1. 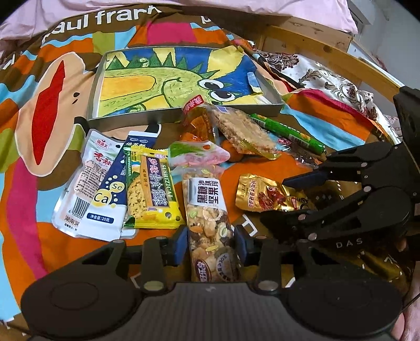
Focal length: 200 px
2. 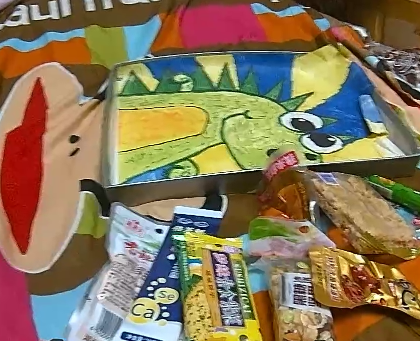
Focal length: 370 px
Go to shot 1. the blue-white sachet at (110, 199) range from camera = 6.7 inches.
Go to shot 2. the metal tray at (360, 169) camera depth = 14.6 inches.
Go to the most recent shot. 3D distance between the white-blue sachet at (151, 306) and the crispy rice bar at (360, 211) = 7.3 inches.
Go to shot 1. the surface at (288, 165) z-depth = 9.9 inches.
